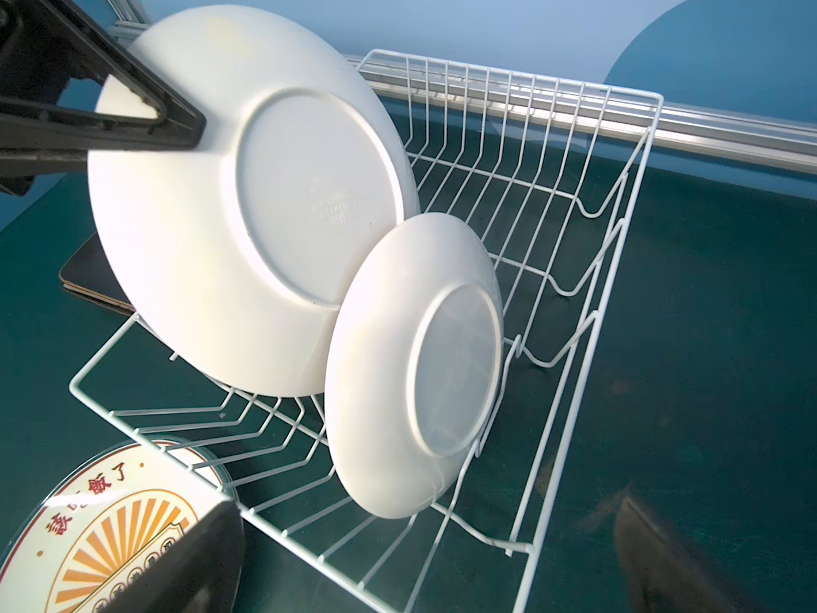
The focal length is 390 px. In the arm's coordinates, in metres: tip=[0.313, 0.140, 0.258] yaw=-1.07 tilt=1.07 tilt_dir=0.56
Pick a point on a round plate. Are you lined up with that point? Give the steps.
Round plate: pixel (120, 510)
Where the gripper would land if it went straight down: (452, 569)
Gap right in the image: about -0.287 m
Gap up in the image: about 0.038 m
Image right, in the arm's axes = (cos(yaw), sin(yaw)) = (cos(-1.07), sin(-1.07)) = (0.480, -0.877)
Image up, in the arm's axes = (-sin(yaw), cos(yaw)) = (0.877, 0.480)
Move = gap right * image right + gap up * image up = -0.287 * (0.480, -0.877) + 0.038 * (0.877, 0.480) = (-0.104, 0.270) m
Target = tip + move = (0.313, 0.140) + (-0.104, 0.270) = (0.209, 0.410) m
Length of the move = sqrt((-0.104)^2 + 0.270^2) = 0.289 m
Lined up (within 0.02 m)? 0.289 >= 0.02, so no
